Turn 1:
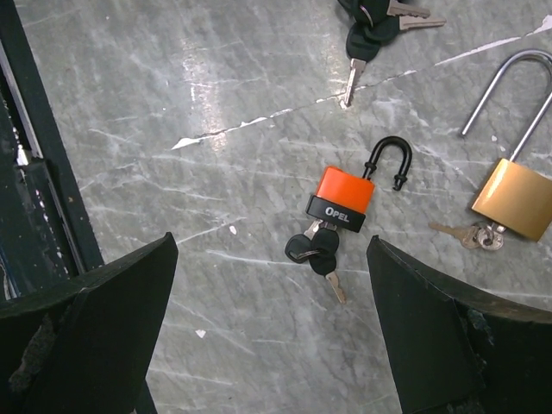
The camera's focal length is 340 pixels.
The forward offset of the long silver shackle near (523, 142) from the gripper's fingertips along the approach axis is 12 centimeters.
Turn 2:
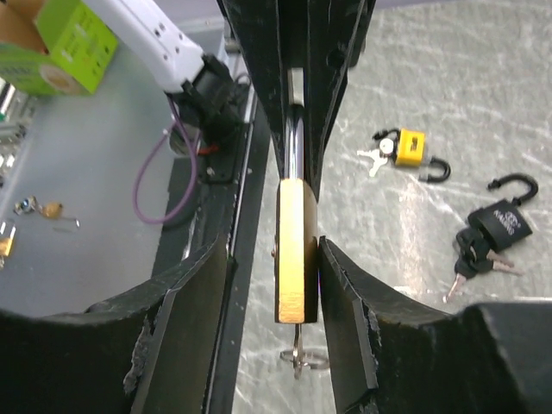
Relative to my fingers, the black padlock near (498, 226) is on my right.
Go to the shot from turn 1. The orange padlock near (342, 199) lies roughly 13 centimeters from the fingertips.
